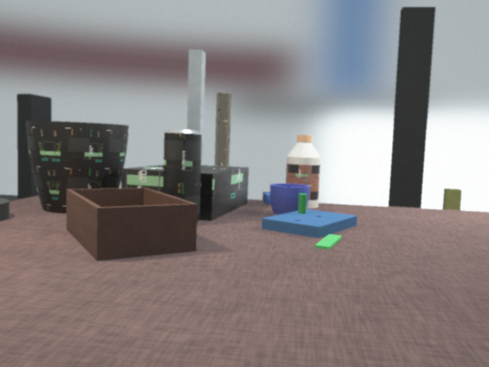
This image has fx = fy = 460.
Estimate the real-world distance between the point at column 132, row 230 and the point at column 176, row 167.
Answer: 18.5 cm
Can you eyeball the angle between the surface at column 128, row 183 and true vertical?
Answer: 0°
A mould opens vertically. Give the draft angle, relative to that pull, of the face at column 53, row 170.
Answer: 10°
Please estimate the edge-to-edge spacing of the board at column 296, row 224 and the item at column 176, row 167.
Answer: 9.1 cm
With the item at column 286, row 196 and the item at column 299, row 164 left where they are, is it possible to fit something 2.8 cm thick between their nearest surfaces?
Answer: yes
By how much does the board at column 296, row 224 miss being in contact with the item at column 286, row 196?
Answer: 2.4 cm
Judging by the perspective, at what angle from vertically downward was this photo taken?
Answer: 85°
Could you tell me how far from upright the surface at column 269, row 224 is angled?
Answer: 0°
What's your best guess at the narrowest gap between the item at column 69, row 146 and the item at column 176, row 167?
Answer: 10.7 cm
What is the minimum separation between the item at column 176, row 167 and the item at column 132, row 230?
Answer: 2.4 cm
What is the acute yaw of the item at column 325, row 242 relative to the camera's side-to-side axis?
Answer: 67°
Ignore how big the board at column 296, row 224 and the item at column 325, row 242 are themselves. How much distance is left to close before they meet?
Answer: 0.6 cm
